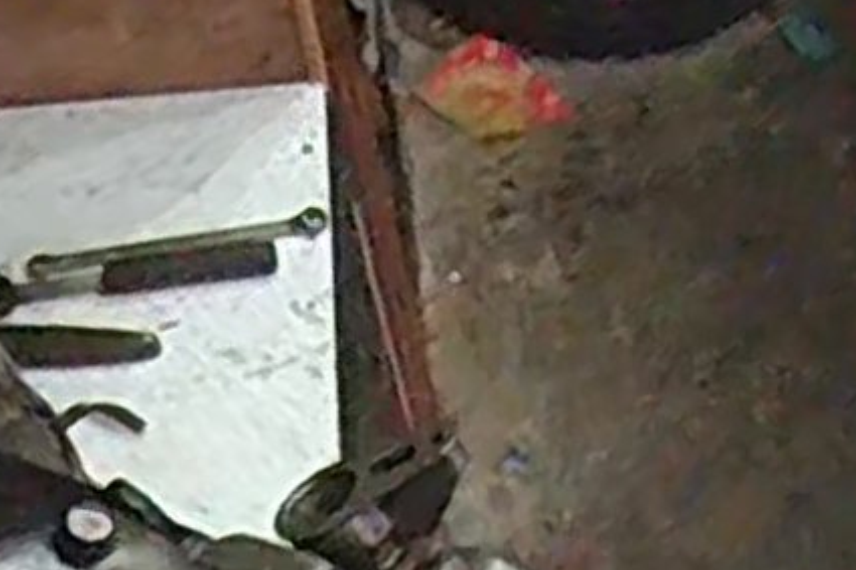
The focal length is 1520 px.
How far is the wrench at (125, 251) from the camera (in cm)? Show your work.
Opposite edges: (23, 271), (328, 219)
True span parallel to the image plane ~ 19.7 cm
Span in pixels = sqrt((328 - 23)**2 + (271 - 219)**2) = 309 px
Depth = focal length * true span / span in pixels = 1520 * 19.7 / 309 = 96.9 cm
